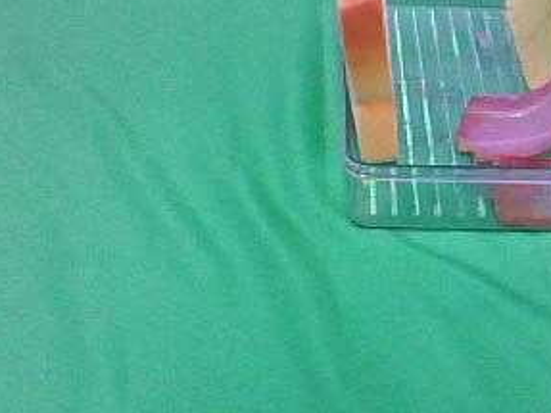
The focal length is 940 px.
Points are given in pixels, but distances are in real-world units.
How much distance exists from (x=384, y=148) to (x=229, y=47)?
0.408 ft

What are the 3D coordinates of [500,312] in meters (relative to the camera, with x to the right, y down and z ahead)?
(0.103, 0.049, 0.430)

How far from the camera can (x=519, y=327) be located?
1.394ft

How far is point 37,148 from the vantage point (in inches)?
19.33

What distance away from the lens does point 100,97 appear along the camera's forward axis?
51.5 cm

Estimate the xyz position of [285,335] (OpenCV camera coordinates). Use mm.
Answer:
(4, 57, 421)

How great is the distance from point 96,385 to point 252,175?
13.5 cm

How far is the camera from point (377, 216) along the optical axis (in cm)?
45.7

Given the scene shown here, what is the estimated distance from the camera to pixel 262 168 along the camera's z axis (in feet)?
1.59

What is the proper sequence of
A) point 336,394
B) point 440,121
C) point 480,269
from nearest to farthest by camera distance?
point 336,394, point 480,269, point 440,121

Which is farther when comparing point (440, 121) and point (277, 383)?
point (440, 121)

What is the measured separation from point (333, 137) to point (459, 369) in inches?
5.86

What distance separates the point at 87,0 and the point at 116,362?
24.8 centimetres

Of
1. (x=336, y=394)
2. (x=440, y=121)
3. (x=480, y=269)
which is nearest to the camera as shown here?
(x=336, y=394)

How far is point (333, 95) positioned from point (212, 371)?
7.19 inches

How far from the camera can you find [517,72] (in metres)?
0.54

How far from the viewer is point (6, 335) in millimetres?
419

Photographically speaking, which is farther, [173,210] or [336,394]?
[173,210]

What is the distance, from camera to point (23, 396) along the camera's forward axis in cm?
40.0

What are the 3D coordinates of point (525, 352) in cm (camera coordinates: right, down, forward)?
(11.1, 6.5, 41.6)

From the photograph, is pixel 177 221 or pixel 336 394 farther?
pixel 177 221

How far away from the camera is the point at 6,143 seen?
493mm

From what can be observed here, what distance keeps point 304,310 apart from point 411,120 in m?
0.14
